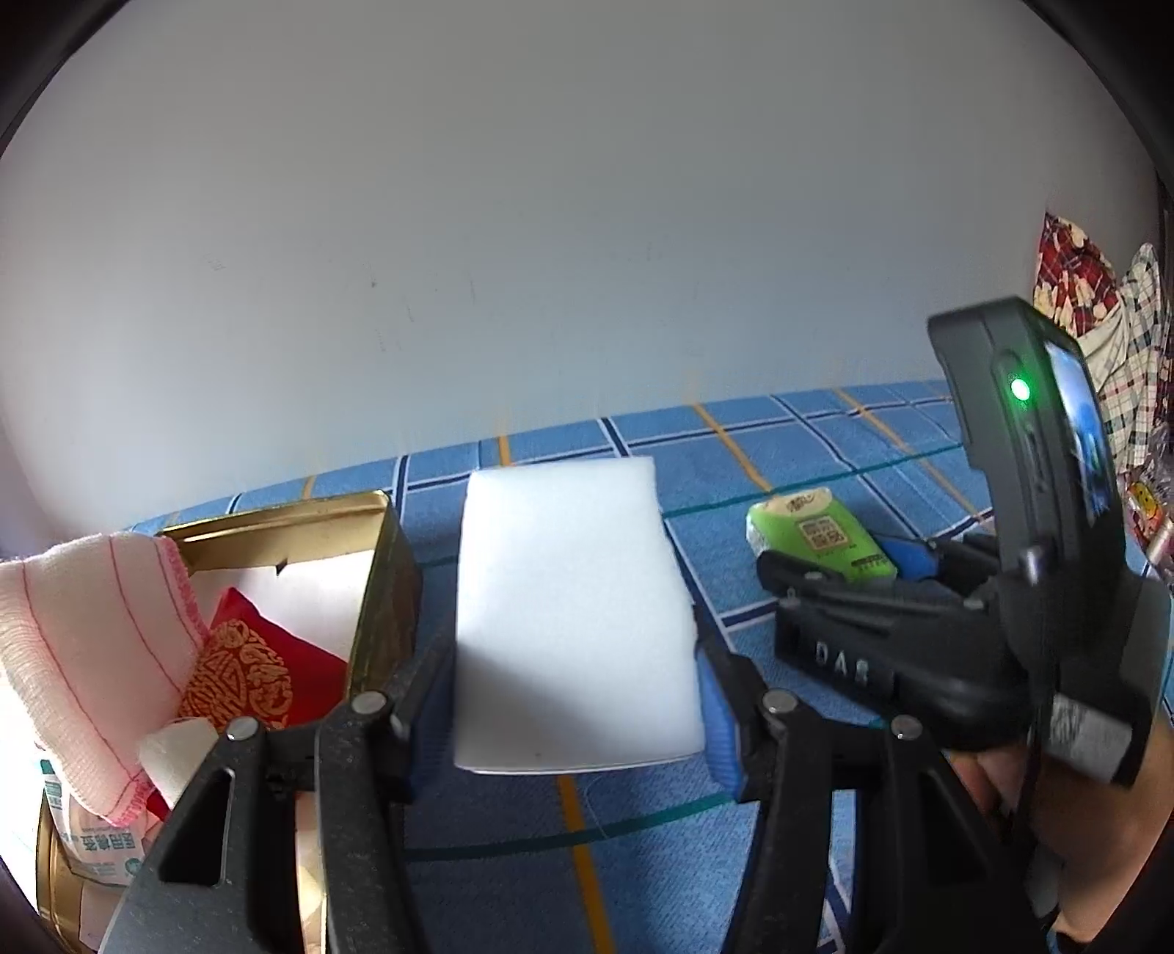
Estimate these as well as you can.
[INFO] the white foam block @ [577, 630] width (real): 5.8 cm.
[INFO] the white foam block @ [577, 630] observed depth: 10.4 cm.
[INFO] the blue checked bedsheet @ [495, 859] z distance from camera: 12.4 cm.
